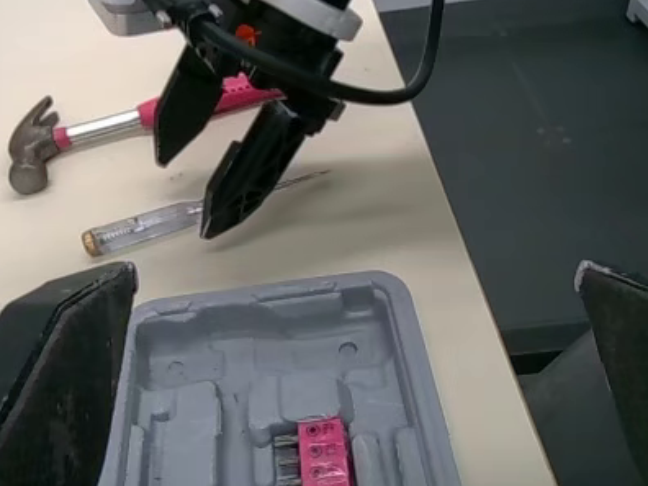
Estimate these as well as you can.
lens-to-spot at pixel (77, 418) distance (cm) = 7.5
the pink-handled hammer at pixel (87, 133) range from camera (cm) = 37.5
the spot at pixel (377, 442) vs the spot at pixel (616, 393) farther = spot at pixel (377, 442)
